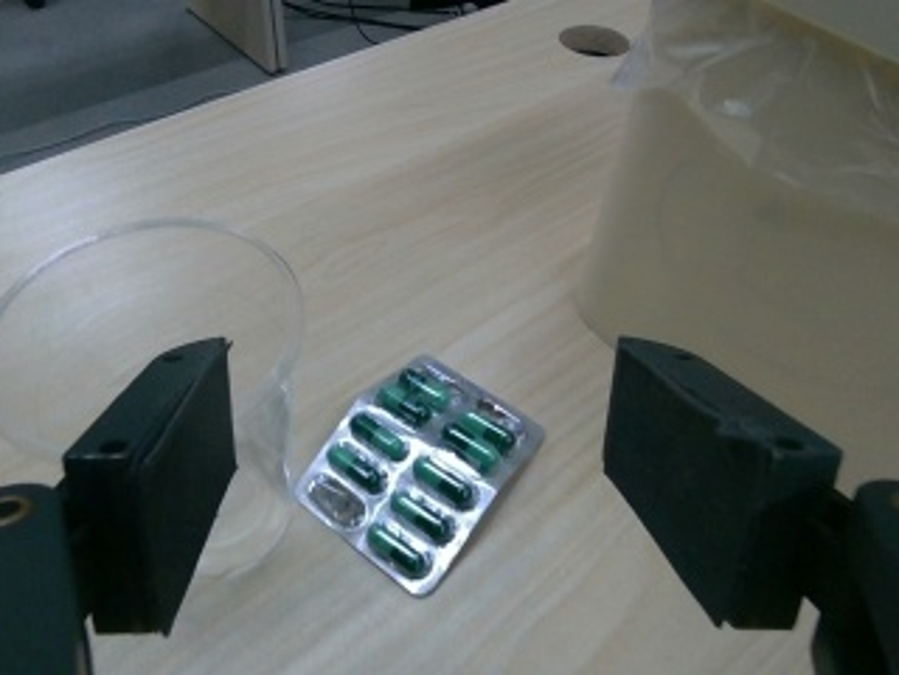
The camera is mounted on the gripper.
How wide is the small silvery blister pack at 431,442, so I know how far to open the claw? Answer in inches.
2.3 inches

